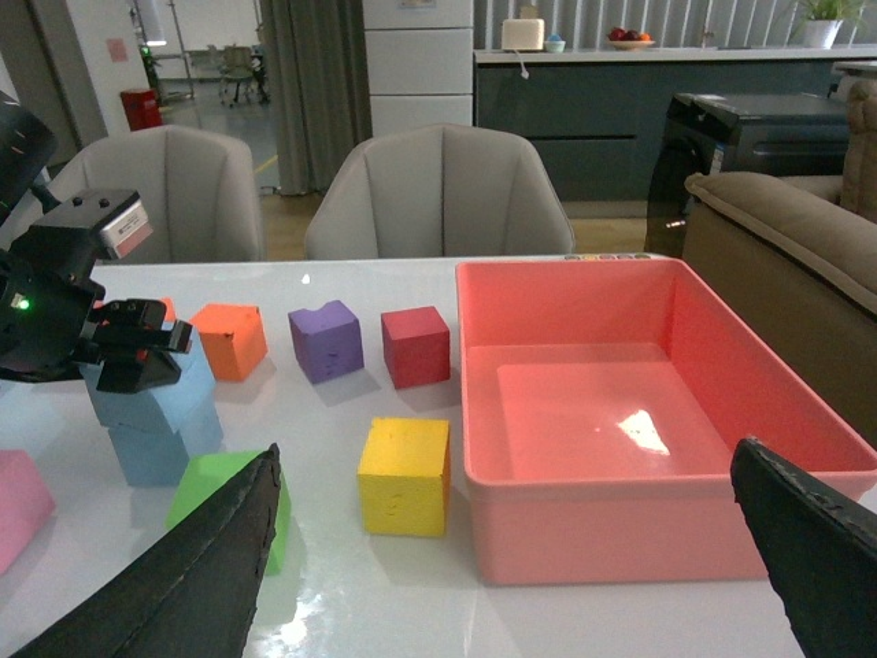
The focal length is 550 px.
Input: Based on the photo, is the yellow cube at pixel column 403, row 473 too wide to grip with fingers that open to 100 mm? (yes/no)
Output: No
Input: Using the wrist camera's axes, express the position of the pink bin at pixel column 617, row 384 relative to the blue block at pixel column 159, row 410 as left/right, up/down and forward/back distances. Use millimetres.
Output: 397 mm to the right, 6 mm up and 153 mm forward
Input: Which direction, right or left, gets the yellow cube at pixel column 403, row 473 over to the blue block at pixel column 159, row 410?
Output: Left
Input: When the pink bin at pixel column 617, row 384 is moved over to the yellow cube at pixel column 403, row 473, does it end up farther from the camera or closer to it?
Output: Closer
